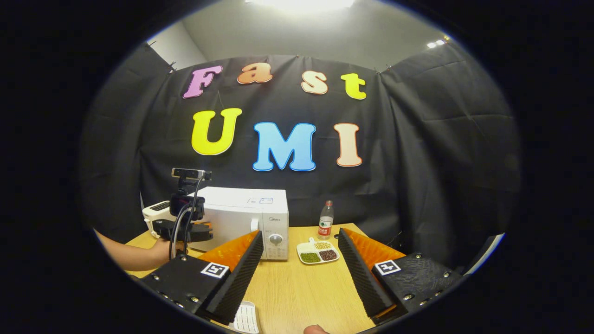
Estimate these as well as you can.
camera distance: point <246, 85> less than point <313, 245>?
No
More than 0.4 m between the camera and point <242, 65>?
Yes
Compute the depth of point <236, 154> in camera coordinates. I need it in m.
~0.745 m
